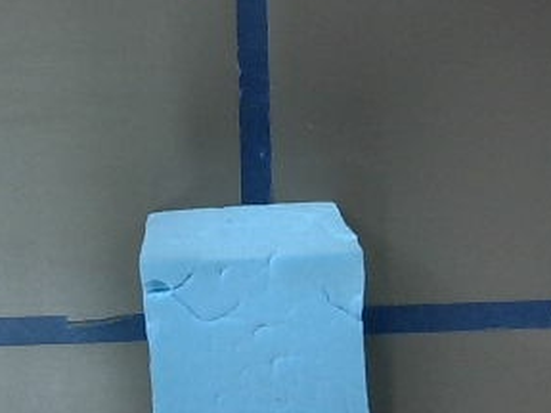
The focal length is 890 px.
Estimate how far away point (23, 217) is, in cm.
29.0
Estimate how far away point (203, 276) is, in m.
0.23
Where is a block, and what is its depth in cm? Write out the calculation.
Location: (253, 285)
Endpoints: (150, 346), (362, 333)
Apparent span = √((362 − 150)² + (346 − 333)²) = 212 px
True span ≈ 5.6 cm
Distance from the camera = focal length × true span ÷ apparent span = 890 × 5.6 ÷ 212 = 23.5 cm
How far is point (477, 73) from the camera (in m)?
0.28
